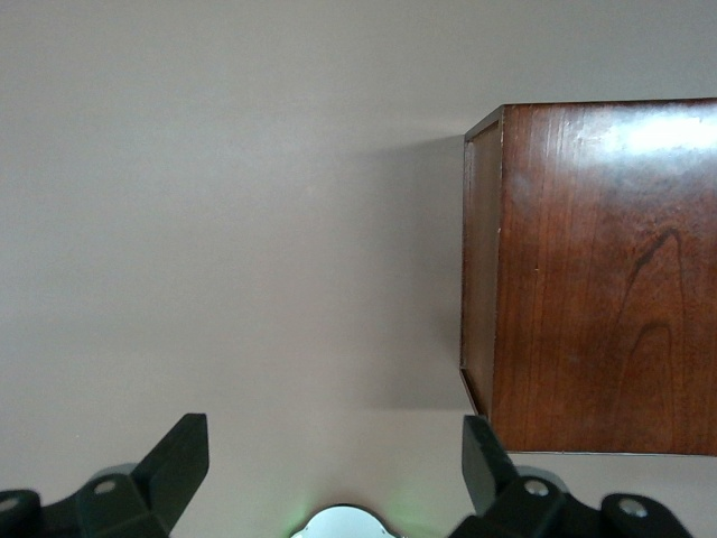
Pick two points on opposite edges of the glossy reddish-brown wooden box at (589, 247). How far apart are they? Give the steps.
Physical size ≈ 33.6 cm
Edges: (589, 103), (589, 451)
Apparent size = 451 - 103 = 348 px
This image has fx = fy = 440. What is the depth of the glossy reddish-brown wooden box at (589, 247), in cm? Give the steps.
Distance = focal length × physical size / apparent size = 440 × 33.6 / 348 = 42.5 cm
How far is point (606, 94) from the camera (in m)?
0.57
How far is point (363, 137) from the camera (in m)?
0.60
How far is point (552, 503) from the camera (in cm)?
9.9
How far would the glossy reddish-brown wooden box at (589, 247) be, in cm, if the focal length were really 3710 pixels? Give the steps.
Distance = focal length × physical size / apparent size = 3710 × 33.6 / 348 = 358.2 cm
